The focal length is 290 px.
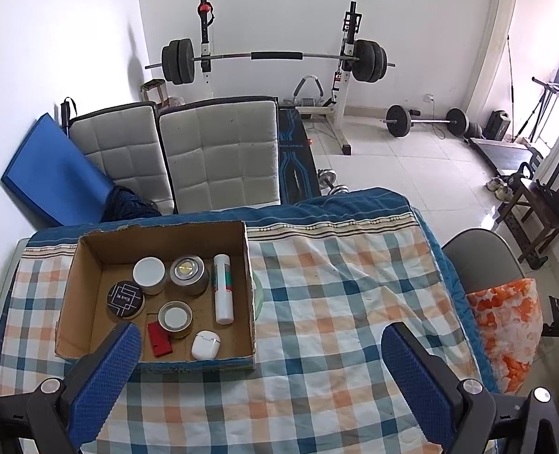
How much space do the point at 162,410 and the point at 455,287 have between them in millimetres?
624

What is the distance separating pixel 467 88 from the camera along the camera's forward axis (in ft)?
7.352

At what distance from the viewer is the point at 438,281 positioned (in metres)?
0.548

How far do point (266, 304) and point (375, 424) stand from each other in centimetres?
30.2

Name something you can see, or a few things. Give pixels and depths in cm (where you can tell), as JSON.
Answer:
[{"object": "orange-patterned cushion", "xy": [507, 321]}, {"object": "table", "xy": [356, 297], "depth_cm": 54.4}, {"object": "cardboard box", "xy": [76, 293], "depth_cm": 42.3}]

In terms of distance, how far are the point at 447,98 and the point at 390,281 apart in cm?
271.4

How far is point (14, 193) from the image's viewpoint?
22.49 inches

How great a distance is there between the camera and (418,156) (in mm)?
2133

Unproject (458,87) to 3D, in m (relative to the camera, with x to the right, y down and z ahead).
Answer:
(1.808, -1.407, 2.241)

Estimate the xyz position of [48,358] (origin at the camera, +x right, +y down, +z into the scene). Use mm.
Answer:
(-456, 258, 393)

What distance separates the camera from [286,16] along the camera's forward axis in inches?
66.75

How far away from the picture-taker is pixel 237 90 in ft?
6.918

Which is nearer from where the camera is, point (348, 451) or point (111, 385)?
point (111, 385)

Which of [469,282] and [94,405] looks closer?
[94,405]

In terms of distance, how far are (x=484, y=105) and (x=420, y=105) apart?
31.52 inches

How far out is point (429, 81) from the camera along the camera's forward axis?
2208 millimetres

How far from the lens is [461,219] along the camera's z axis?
5.648 feet

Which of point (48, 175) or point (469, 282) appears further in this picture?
point (48, 175)
